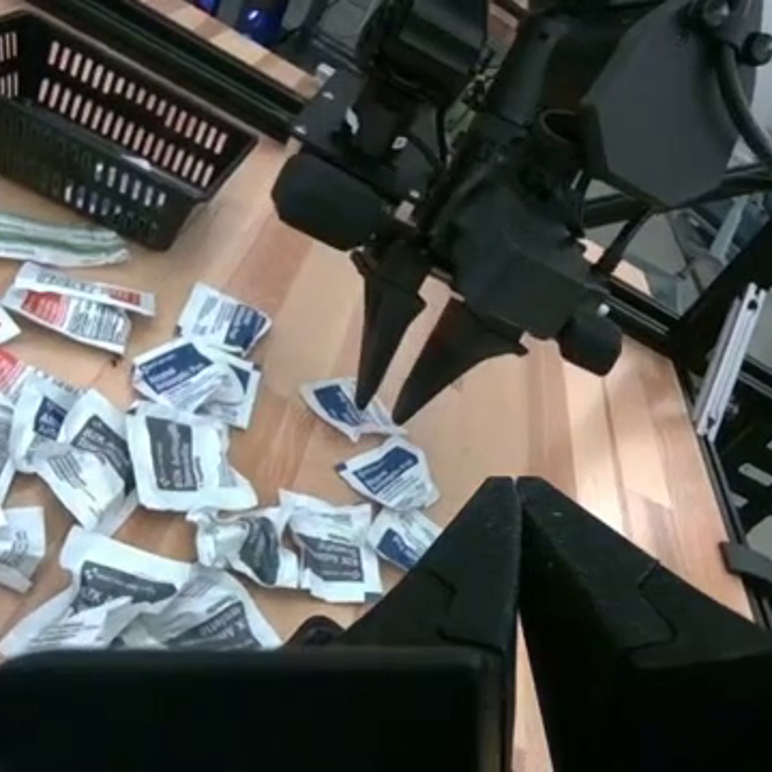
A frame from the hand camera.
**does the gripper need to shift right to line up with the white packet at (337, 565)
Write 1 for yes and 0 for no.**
0

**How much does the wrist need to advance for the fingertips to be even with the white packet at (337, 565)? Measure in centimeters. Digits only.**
17.0

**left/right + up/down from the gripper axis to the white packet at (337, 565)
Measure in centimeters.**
6.3 to the left / 12.4 down

